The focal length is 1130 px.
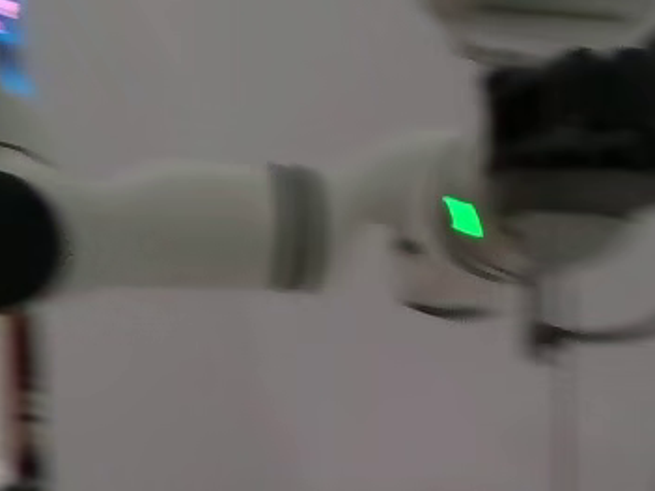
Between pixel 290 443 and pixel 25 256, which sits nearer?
pixel 25 256

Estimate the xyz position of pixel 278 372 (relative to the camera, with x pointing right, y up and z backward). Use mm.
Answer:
(-36, -96, -865)

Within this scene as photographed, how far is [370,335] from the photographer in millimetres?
856

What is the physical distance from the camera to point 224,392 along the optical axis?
871 millimetres

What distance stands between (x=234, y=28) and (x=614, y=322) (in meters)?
0.357

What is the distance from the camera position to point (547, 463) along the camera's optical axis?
861 millimetres

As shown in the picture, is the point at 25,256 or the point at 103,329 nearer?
the point at 25,256

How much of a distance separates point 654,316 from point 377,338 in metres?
0.209

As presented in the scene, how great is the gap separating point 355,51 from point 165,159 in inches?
6.35

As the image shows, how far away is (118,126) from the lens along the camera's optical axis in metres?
0.842

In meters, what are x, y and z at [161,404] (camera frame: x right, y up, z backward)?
(-0.124, -0.119, -0.875)

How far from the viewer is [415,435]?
2.839ft

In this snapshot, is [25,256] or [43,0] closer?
[25,256]

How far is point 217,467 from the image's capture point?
88.0 cm

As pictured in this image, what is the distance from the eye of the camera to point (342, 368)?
86.1cm

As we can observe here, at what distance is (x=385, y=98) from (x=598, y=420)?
294mm

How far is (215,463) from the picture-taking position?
0.880 m

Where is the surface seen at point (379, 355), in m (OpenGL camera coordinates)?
(0.040, -0.083, -0.858)

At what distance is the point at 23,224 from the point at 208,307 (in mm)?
380

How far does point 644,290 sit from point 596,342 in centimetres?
5.4

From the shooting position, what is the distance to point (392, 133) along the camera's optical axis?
2.725ft
